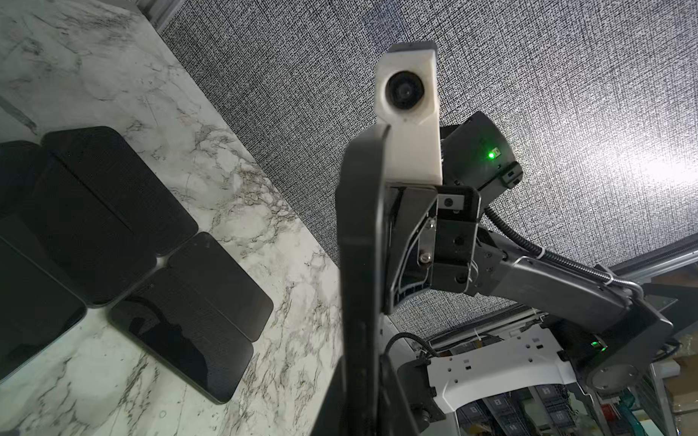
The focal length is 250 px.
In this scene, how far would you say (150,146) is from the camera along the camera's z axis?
35.9cm

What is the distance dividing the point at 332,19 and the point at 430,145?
18.27 inches

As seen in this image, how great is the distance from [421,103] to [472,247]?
99 millimetres

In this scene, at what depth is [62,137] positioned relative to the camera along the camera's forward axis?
10.65 inches

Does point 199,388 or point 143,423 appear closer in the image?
point 143,423

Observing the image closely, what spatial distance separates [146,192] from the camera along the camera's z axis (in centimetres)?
31.7

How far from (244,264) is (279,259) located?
7.9cm

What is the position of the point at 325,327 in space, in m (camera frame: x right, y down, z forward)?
(-0.044, 0.199, 0.488)

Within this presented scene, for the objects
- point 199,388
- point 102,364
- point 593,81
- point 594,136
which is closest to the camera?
point 102,364

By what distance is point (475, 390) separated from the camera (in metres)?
0.358

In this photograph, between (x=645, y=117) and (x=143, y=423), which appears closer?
(x=143, y=423)

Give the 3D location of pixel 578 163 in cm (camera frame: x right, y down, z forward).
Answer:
(49.8, -11.1, 53.2)

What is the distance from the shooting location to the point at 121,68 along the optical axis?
1.243 ft

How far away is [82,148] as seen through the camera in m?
0.281

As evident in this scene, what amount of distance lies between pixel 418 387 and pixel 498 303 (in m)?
0.441

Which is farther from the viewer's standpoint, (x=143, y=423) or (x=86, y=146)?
(x=86, y=146)

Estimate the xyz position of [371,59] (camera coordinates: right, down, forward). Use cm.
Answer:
(4.6, -29.3, 51.0)

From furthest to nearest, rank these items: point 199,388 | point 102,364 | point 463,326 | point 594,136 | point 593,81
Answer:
point 463,326
point 594,136
point 593,81
point 199,388
point 102,364

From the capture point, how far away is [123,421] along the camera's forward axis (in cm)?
21.5

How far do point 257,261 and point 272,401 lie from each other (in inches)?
7.35

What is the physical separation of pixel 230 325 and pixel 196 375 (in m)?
0.065

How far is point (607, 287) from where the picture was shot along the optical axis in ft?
0.886

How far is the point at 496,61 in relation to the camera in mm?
481
